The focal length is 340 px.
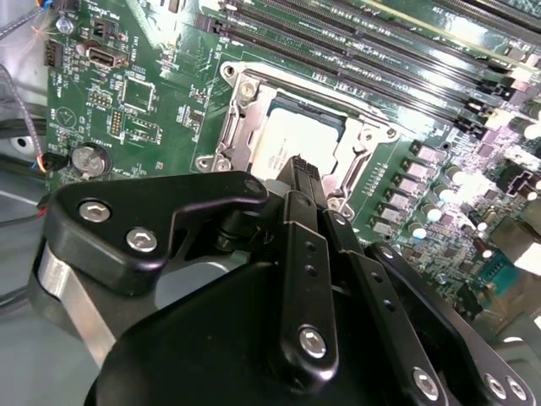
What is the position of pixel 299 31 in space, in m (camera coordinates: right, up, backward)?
(0.015, 0.083, -0.162)

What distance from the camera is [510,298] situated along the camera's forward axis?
0.686ft

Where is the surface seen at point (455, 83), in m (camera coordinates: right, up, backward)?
(0.094, 0.060, -0.168)

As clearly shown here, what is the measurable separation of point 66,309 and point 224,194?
1.97 inches

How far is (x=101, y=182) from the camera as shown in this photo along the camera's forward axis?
8.3 cm

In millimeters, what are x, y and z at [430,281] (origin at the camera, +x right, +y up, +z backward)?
(112, -56, -230)

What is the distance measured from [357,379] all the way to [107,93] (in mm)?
188

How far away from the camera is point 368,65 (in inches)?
6.59

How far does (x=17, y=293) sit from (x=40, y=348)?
2.8 centimetres

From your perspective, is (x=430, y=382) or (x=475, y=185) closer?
(x=430, y=382)

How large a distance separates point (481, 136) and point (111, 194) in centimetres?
16.8

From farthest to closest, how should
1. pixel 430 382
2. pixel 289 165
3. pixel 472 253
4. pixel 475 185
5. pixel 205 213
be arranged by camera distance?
pixel 472 253 → pixel 475 185 → pixel 289 165 → pixel 205 213 → pixel 430 382

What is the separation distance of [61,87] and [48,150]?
4.3cm

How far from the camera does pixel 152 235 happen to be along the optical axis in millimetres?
75

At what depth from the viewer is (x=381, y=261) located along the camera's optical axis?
0.11m

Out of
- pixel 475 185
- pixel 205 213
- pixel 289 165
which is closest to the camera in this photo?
pixel 205 213

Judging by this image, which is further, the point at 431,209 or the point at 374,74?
the point at 431,209

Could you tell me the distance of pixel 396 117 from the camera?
0.18 metres

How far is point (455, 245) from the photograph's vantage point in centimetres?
21.6

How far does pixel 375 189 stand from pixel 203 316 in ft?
0.52

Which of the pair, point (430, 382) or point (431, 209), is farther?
point (431, 209)

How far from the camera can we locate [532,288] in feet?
0.65

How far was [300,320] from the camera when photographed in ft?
0.22
